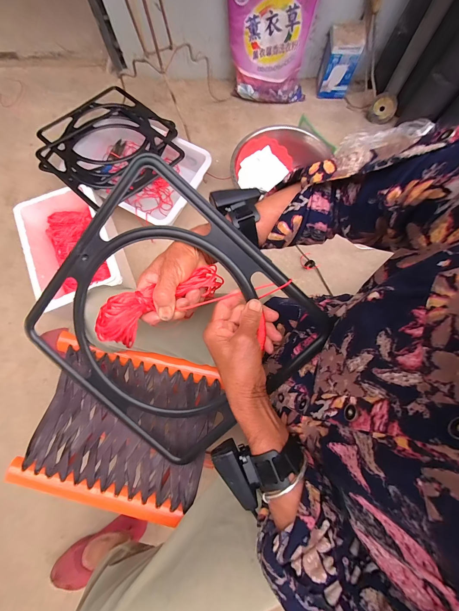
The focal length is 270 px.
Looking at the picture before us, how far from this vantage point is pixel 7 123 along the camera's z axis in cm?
102.4

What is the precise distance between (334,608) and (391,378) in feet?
0.685

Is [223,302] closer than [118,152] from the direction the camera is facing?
Yes

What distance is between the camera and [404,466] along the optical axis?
0.598ft

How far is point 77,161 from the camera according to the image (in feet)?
2.682

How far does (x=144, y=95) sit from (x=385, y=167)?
1.116m

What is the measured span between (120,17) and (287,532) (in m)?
1.359

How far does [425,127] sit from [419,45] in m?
0.249

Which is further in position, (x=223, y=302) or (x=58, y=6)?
(x=58, y=6)

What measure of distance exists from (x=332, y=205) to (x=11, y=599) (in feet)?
3.550

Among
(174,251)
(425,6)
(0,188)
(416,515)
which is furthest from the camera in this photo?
(0,188)

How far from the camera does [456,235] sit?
20.9 cm

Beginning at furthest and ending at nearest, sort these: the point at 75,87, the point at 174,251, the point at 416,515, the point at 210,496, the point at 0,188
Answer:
1. the point at 75,87
2. the point at 0,188
3. the point at 210,496
4. the point at 174,251
5. the point at 416,515

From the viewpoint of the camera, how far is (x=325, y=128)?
39.52 inches

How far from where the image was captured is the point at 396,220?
0.259m

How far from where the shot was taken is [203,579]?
0.312 meters

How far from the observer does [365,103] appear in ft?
3.223

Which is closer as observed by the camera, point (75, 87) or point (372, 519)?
point (372, 519)

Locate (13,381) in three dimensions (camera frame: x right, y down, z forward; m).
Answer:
(-0.623, 0.221, 0.777)

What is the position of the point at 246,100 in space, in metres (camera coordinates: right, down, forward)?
(0.065, -0.784, 1.028)

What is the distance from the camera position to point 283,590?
234mm

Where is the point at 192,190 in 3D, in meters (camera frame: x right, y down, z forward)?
(-0.045, -0.138, 0.323)

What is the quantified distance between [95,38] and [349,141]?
1080 millimetres
